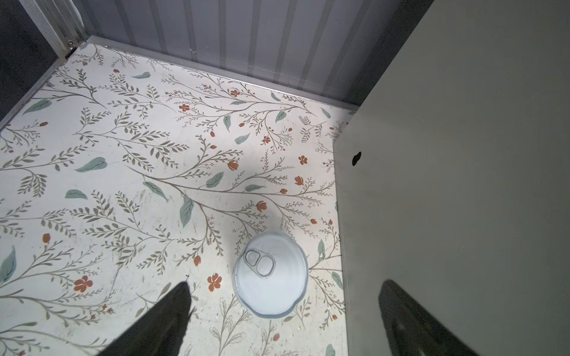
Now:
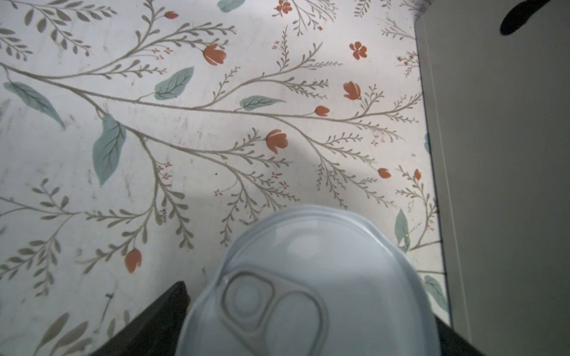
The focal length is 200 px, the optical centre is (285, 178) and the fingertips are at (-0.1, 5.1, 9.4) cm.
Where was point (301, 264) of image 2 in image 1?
[268, 248]
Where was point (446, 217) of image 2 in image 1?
[343, 243]
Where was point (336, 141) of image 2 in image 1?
[290, 206]
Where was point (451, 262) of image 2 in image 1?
[345, 265]
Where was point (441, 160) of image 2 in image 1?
[341, 215]
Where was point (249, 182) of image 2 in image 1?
[248, 226]
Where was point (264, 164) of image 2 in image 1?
[255, 217]
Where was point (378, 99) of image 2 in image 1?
[312, 184]
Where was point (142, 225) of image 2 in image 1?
[200, 245]
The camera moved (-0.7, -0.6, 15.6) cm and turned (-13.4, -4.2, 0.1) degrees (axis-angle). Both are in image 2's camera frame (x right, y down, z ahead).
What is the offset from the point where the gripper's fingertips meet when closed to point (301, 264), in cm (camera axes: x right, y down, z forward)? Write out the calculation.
In image 1: (268, 248)
Lens distortion: small, but non-square pixels can throw off triangulation
Depth by eye ≈ 6.0 cm
Right of the camera ≈ 0.5 cm
Down from the camera ≈ 2.4 cm
From the fingertips = (right, down, depth) - fingertips = (0.5, 2.4, 6.0) - (-0.1, 5.1, 9.4) = (0.6, -2.7, -3.4) cm
Between the fingers? no
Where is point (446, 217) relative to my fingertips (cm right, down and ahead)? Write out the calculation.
In image 1: (343, 243)
Lens distortion: small
Without the rotation = (343, 243) rotated by (13.4, 4.2, -0.1) degrees = (356, 195)
Parallax in x = 356 - 446 = -90 px
Pixels from centre = 356 - 285 = 71 px
Depth = (focal length × move right - pixels from centre × move ahead) / parallax = (200 × (-0.7) - 71 × 15.6) / (-90) = (-140 - 1107.6) / (-90) = -1247.6 / (-90) = 13.9 cm
Right of the camera = (x - centre x) × depth / focal length = (446 - 285) × 13.9 / 200 = 11.2 cm
Down from the camera = (y - centre y) × depth / focal length = (217 - 178) × 13.9 / 200 = 2.7 cm
From the fingertips = (right, down, depth) - fingertips = (11.2, 2.7, 13.9) - (-0.1, 5.1, 9.4) = (11.3, -2.4, 4.5) cm
Between the fingers? no
